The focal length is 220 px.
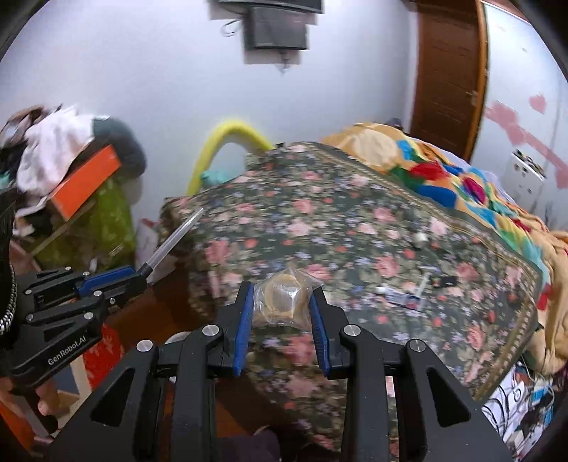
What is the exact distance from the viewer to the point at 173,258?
1.017 meters

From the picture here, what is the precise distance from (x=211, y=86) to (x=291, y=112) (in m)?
0.602

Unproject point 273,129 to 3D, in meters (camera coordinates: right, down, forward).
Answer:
(-0.026, -0.698, 1.334)

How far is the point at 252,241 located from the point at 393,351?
0.438 m

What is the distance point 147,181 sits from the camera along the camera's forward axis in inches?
40.39

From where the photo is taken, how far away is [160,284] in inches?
39.00

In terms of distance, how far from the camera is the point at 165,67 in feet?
2.387

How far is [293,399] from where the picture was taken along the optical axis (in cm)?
32.3

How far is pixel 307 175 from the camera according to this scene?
0.698m

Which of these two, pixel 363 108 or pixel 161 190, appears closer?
pixel 161 190

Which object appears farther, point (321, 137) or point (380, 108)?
point (380, 108)

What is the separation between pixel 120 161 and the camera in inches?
28.41

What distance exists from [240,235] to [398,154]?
63.7 centimetres

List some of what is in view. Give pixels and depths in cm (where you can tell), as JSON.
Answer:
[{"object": "clear plastic bag", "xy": [284, 299]}, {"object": "bed", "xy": [320, 220], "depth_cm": 55.9}]

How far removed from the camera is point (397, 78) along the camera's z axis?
172.1 cm

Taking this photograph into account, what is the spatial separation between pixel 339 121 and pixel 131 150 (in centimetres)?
157.8

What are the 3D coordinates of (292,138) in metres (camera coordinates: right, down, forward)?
(0.112, -0.691, 1.468)

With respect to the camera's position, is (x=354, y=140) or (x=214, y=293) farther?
(x=354, y=140)
